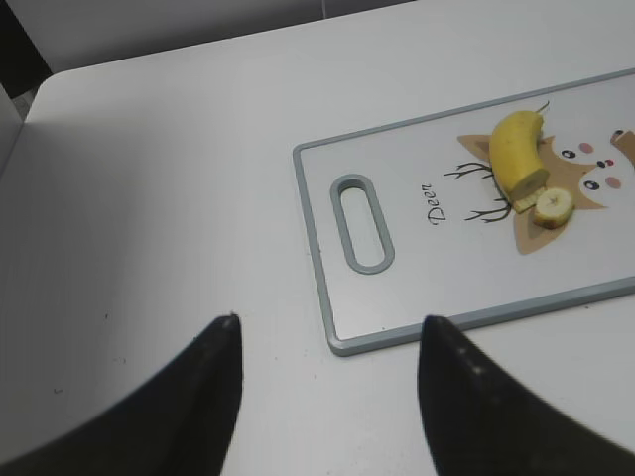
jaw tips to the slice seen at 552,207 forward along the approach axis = 257 mm
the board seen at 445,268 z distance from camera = 368 mm
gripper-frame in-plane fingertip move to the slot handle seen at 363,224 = right by 32 mm and down by 71 mm
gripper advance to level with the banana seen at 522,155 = 286 mm
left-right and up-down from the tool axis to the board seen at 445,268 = right by 91 mm and down by 88 mm
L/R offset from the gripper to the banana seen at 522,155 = right by 157 mm
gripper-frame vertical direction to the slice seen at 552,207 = down
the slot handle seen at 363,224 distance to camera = 408 mm
